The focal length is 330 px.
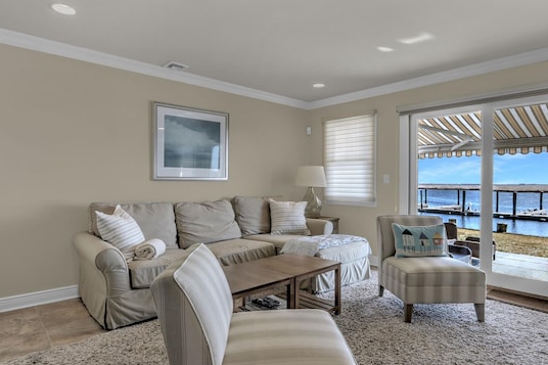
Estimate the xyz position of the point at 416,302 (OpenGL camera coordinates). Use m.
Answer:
(1.14, -0.95, -2.58)

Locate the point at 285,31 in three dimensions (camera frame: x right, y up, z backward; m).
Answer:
(0.11, 1.28, -2.85)

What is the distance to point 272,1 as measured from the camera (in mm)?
2393

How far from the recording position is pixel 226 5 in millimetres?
2464

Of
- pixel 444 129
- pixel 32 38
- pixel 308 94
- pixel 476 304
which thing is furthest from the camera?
pixel 308 94

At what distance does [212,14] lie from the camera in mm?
2599

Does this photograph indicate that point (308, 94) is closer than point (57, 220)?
No

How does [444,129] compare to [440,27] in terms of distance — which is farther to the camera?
[444,129]

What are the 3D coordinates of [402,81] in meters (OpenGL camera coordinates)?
(1.61, 1.27, -4.12)

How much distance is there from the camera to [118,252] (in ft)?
8.28

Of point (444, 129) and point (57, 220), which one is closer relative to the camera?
point (57, 220)

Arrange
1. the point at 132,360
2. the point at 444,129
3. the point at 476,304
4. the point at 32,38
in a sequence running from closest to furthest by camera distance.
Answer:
the point at 132,360
the point at 476,304
the point at 32,38
the point at 444,129

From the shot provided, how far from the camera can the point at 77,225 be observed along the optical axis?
10.9ft

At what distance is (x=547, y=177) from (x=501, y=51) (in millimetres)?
1306

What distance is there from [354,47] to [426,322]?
2510mm

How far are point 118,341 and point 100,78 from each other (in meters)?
2.51

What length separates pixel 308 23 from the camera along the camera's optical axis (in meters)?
2.70

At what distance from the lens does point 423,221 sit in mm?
3240

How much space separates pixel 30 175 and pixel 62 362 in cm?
176

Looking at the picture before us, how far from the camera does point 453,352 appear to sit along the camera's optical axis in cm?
212

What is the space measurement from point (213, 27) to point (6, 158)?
2.10m

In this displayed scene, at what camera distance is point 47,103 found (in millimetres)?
3173

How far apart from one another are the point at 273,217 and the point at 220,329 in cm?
293
